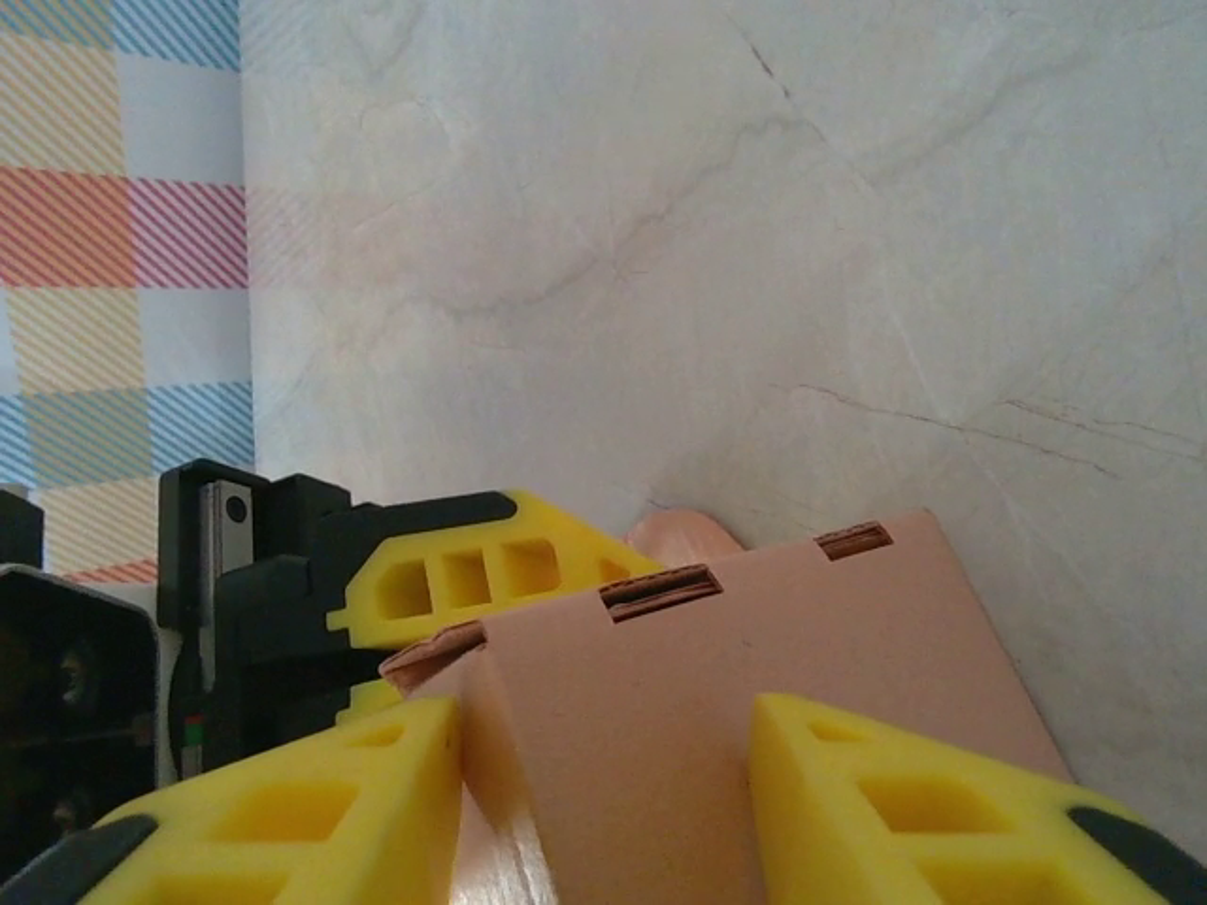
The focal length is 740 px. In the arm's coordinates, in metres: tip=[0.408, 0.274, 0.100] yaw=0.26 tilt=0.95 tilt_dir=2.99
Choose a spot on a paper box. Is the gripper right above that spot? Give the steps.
Paper box: pixel (755, 632)
Spot straight below the gripper: (952, 594)
Error right in the image ~ 0.002 m
Error up in the image ~ 0.009 m (measured in the arm's xy plane; from this camera angle, the point appears below the landing spot)
Image right, in the arm's axes = (cos(yaw), sin(yaw)) = (cos(0.26), sin(0.26)) = (0.966, 0.257)
Image up, in the arm's axes = (-sin(yaw), cos(yaw)) = (-0.257, 0.966)
Move = error right * image right + error up * image up = 0.002 * (0.966, 0.257) + 0.009 * (-0.257, 0.966) = (0.000, 0.009) m
Goal = tip + move = (0.408, 0.274) + (0.000, 0.009) = (0.408, 0.283) m
Length of the move = sqrt(0.000**2 + 0.009**2) = 0.009 m
Lined up (within 0.02 m)? 0.009 < 0.02, so yes
